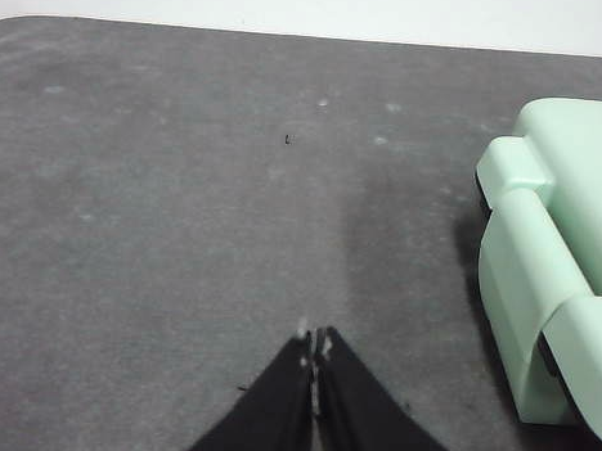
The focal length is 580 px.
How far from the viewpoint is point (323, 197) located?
390 millimetres

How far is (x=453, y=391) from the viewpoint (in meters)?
0.26

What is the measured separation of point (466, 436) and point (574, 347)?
0.07 metres

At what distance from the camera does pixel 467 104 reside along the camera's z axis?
1.761 ft

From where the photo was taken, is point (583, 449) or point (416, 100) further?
point (416, 100)

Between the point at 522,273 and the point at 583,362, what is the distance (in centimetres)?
5.5

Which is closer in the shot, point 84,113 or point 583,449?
point 583,449

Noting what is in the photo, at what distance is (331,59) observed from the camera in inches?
24.33

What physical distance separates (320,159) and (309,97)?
12.2cm

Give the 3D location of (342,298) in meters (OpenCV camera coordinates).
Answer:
(0.022, 0.039, 0.309)

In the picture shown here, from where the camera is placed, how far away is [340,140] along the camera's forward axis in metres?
0.46

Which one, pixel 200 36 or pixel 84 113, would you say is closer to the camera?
pixel 84 113

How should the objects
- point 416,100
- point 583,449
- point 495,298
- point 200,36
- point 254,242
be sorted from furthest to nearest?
point 200,36
point 416,100
point 254,242
point 495,298
point 583,449

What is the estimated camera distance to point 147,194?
0.38 metres

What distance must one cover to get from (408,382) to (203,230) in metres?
0.15

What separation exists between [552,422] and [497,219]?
0.294ft

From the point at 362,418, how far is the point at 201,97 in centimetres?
46.3

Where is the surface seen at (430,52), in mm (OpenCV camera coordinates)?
(148, -199, 660)

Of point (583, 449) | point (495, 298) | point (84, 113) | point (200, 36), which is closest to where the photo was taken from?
point (583, 449)

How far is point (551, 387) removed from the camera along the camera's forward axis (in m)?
0.23

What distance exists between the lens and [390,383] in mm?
265

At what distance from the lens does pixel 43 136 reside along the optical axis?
437 millimetres

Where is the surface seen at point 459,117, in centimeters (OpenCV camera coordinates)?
(14.1, -9.6, 51.3)
